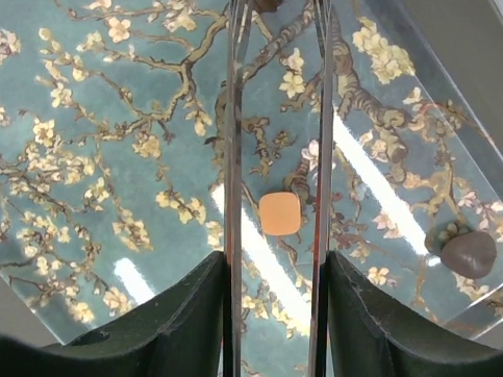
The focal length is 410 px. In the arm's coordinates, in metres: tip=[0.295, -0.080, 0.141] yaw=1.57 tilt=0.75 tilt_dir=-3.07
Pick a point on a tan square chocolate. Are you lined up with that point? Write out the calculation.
Tan square chocolate: at (280, 212)
Going straight down, the gripper lands at: (289, 213)
Gap right in the picture ~ -0.005 m
Gap up in the picture ~ 0.001 m
Picture right, in the arm's axes = (cos(yaw), sin(yaw)) = (cos(1.57), sin(1.57)) = (0.001, 1.000)
Picture up, in the arm's axes = (-sin(yaw), cos(yaw)) = (-1.000, 0.001)
Move = gap right * picture right + gap up * picture up = -0.005 * (0.001, 1.000) + 0.001 * (-1.000, 0.001) = (-0.001, -0.005) m
Goal = tip + move = (0.295, -0.080) + (-0.001, -0.005) = (0.294, -0.085) m
Length of the move = sqrt((-0.001)**2 + (-0.005)**2) = 0.005 m
Lined up (within 0.02 m)? 0.005 < 0.02, so yes
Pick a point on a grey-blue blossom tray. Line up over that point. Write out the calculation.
Grey-blue blossom tray: at (78, 159)
Going straight down, the gripper lands at: (289, 213)
Gap right in the picture ~ -0.140 m
Gap up in the picture ~ 0.033 m
Picture right, in the arm's axes = (cos(yaw), sin(yaw)) = (cos(1.57), sin(1.57)) = (0.001, 1.000)
Picture up, in the arm's axes = (-sin(yaw), cos(yaw)) = (-1.000, 0.001)
Move = gap right * picture right + gap up * picture up = -0.140 * (0.001, 1.000) + 0.033 * (-1.000, 0.001) = (-0.033, -0.140) m
Goal = tip + move = (0.295, -0.080) + (-0.033, -0.140) = (0.262, -0.220) m
Length of the move = sqrt((-0.033)**2 + (-0.140)**2) = 0.144 m
Lined up before the move (within 0.02 m)? 0.144 >= 0.02, so no
